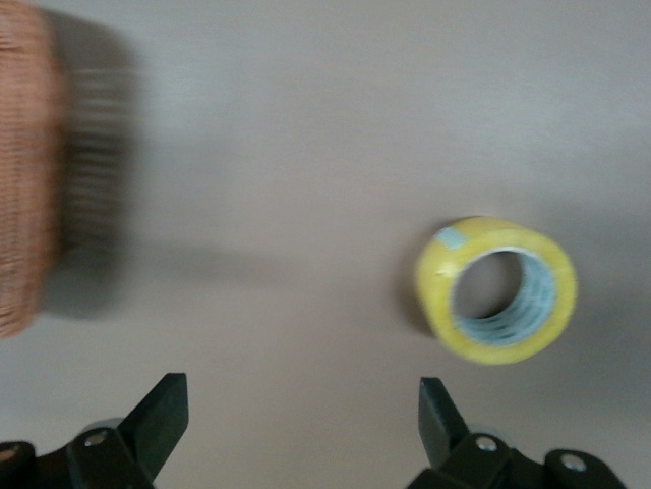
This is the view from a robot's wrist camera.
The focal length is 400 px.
Looking down from my wrist, is the brown basket seen at [31, 84] off to my left?

Yep.

How far to the left or right of where the gripper is pointing is the tape seen at [507, 336] (centimeters)?

Right by 15.2 cm.

In camera terms, does the TCP go up or down to point at the brown basket seen at [31, 84]?

Up.

Determine the axial distance between the fingertips and the brown basket seen at [31, 84]. (in centimeters)

Approximately 9.7 cm.

